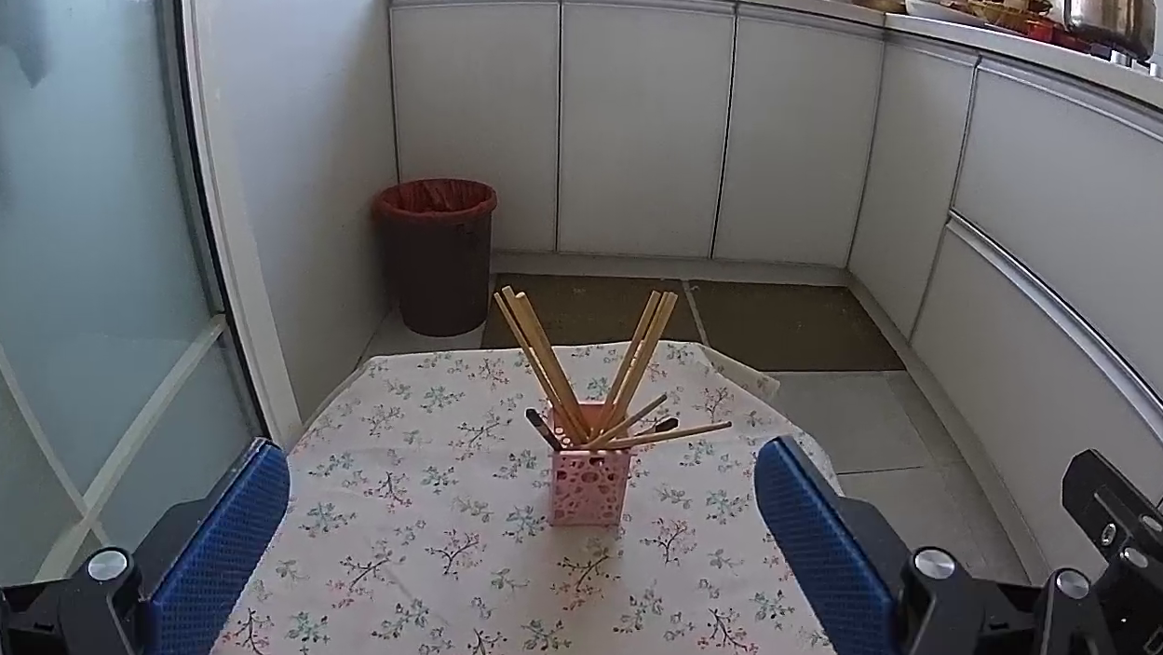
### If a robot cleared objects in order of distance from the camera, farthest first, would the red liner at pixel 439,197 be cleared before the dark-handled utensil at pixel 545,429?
yes

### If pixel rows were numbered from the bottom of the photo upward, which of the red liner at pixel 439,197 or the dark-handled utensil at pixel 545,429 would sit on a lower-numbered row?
the dark-handled utensil

